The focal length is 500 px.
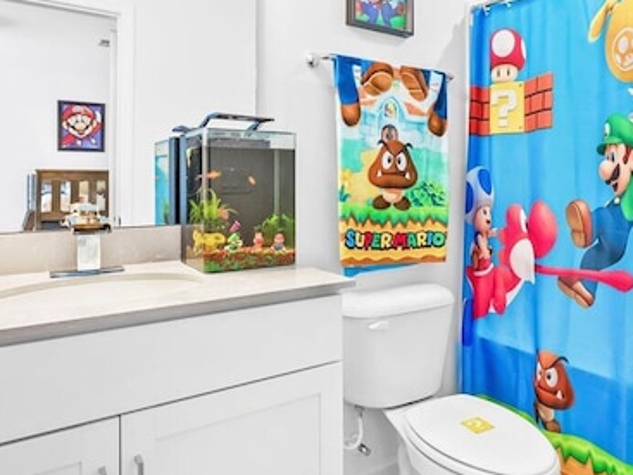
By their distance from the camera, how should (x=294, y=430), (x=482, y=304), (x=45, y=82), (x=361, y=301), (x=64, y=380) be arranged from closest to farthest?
(x=64, y=380) → (x=294, y=430) → (x=45, y=82) → (x=361, y=301) → (x=482, y=304)

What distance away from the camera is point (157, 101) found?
4.99 feet

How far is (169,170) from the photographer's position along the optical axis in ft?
5.00

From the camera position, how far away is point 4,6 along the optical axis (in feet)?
4.37

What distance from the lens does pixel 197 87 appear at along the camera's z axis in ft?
5.07

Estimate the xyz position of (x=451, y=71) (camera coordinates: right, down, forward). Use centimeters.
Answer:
(58, -71, 202)

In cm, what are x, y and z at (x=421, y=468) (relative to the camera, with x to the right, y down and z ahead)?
(30, 65, 145)

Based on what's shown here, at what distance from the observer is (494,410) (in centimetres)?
160

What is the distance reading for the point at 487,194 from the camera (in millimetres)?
1956

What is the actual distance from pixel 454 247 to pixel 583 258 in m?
0.57

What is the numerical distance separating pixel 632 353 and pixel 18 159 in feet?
6.01

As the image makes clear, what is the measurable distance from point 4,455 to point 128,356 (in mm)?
215

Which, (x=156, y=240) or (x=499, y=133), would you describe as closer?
(x=156, y=240)

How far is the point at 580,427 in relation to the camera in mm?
1662

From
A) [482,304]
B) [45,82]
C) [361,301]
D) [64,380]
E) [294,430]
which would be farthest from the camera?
[482,304]

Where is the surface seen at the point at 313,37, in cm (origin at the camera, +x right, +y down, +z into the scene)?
(-1, -71, 172)

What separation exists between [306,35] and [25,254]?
3.49 feet

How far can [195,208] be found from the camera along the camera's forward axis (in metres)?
1.42

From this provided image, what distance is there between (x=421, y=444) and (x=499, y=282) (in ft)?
2.43

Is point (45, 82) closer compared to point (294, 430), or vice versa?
point (294, 430)

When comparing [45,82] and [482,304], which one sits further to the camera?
[482,304]

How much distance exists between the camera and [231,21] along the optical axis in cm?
156

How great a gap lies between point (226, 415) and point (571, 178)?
1302 millimetres
